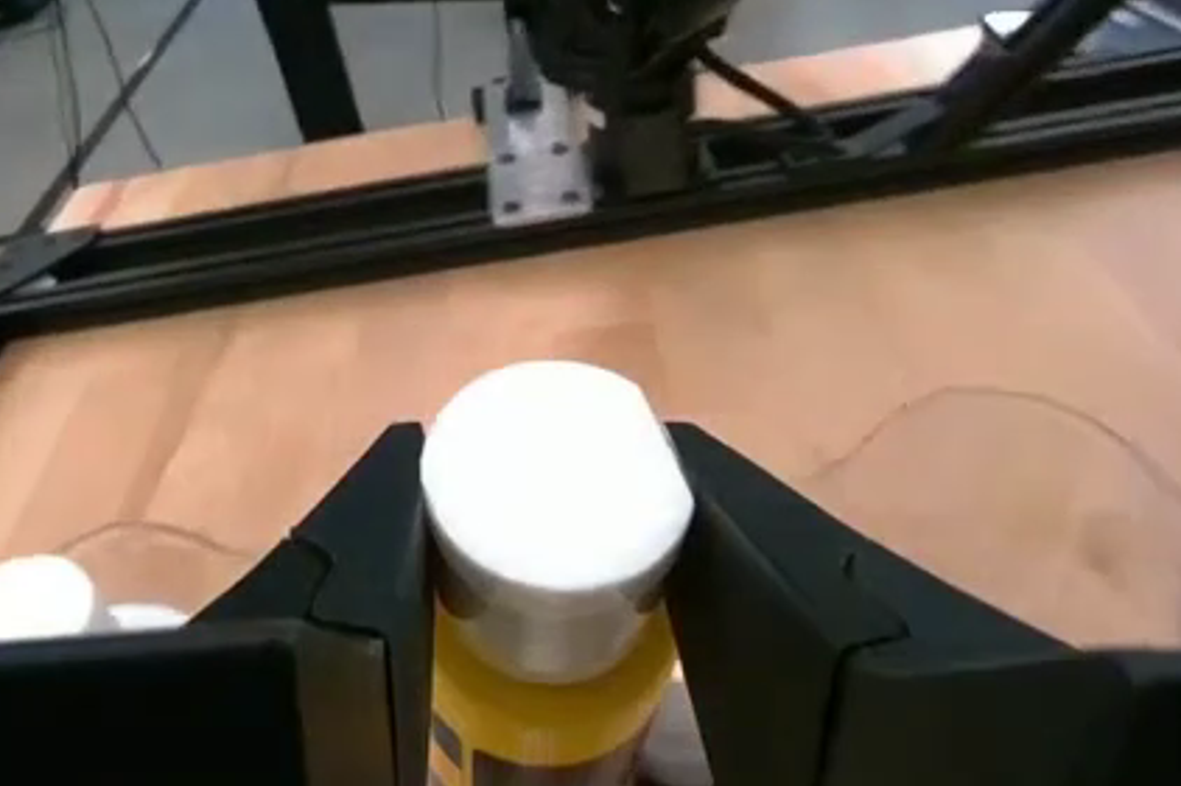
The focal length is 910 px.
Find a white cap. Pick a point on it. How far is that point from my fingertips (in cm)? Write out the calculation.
Where the fingertips would meet: at (550, 459), depth ~ 11.0 cm
White cap: at (555, 490), depth ~ 8.6 cm
Forward = object depth - fingertip depth = 8.6 - 11.0 = -2.4 cm
Right of the fingertips ~ -0.2 cm
Down from the fingertips ~ -0.1 cm
Straight-line distance = sqrt(forward**2 + right**2 + down**2) = sqrt((-2.4)**2 + (-0.2)**2 + (-0.1)**2) = 2.4 cm
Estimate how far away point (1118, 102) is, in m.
0.431
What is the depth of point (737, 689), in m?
0.077
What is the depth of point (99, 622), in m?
0.132
